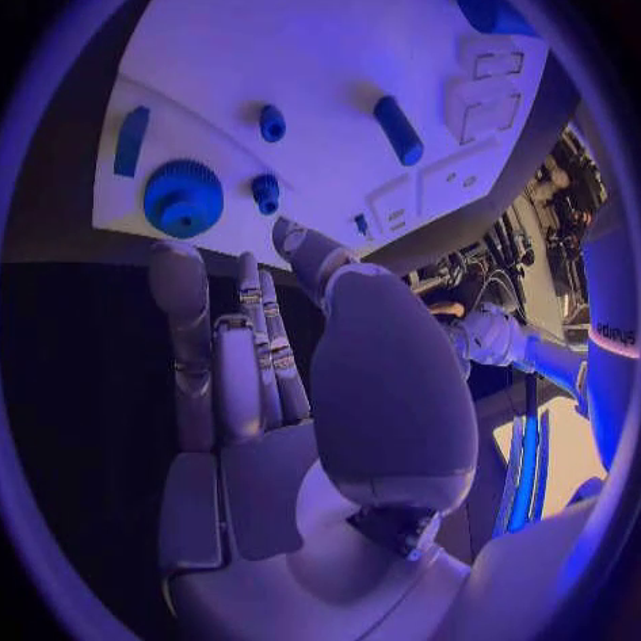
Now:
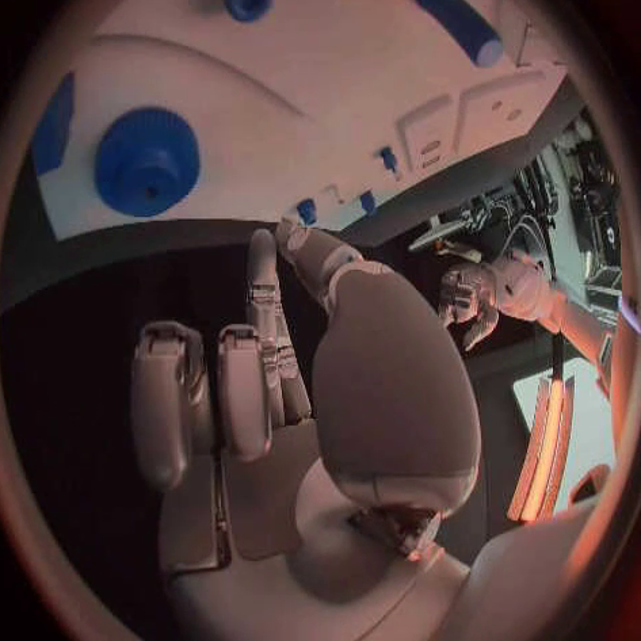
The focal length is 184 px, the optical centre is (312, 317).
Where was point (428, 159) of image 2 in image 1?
[395, 224]
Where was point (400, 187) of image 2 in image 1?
[373, 247]
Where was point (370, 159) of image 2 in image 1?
[346, 223]
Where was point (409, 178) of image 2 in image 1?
[380, 240]
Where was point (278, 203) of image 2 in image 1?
[272, 251]
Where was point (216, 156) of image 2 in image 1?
[234, 209]
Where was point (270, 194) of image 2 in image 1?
[267, 243]
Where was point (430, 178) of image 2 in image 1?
[400, 239]
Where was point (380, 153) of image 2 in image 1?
[354, 219]
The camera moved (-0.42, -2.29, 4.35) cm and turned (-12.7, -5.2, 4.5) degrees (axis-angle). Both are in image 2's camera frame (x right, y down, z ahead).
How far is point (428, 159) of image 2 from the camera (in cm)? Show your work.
In image 1: (395, 224)
Lens distortion: too large to triangulate
Depth by eye: about 16.9 cm
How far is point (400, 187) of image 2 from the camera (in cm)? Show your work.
In image 1: (373, 247)
Lens distortion: too large to triangulate
Depth by eye: about 24.7 cm
